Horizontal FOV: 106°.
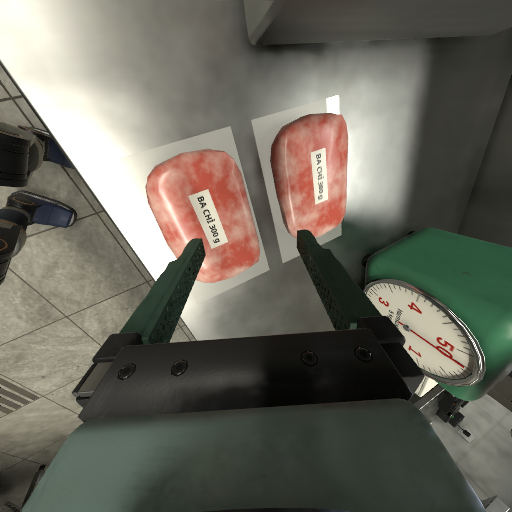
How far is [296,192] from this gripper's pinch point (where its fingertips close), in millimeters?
101

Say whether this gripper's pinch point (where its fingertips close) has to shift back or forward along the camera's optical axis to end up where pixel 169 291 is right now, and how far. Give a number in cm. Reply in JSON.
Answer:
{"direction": "back", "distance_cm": 6.5}

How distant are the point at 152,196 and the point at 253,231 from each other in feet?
0.36

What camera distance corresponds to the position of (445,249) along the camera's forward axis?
1.027 ft

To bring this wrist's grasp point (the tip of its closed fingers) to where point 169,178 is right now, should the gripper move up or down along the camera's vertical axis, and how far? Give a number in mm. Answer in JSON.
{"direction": "up", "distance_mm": 58}

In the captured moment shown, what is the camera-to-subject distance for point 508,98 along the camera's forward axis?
343 mm

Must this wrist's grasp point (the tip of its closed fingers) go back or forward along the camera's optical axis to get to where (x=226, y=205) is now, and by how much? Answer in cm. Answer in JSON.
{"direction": "forward", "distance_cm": 3.2}

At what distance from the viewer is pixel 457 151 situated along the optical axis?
354mm

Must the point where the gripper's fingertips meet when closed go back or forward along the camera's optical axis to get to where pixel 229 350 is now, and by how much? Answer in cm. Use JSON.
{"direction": "back", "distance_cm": 11.0}

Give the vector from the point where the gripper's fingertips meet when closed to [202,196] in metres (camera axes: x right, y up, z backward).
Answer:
(-0.047, 0.046, -0.018)

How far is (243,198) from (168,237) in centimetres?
8.8

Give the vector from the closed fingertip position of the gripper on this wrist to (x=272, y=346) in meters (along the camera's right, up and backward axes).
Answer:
(0.010, -0.039, 0.110)

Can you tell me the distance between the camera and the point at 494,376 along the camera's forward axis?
24.9 centimetres

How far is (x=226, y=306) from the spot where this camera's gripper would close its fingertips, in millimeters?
160

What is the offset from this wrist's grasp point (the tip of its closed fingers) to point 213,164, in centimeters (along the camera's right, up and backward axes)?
(-3.5, 7.5, -1.2)

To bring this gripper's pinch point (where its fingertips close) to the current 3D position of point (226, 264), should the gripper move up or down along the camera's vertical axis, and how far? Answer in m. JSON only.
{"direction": "down", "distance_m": 0.022}

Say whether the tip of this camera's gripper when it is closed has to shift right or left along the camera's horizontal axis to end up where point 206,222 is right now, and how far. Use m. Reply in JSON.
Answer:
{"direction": "left", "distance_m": 0.046}

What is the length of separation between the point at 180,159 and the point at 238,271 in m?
0.14

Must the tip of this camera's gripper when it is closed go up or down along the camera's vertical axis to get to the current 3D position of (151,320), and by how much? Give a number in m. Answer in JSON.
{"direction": "down", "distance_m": 0.040}

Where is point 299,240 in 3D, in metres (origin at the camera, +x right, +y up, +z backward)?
(0.036, 0.013, -0.156)
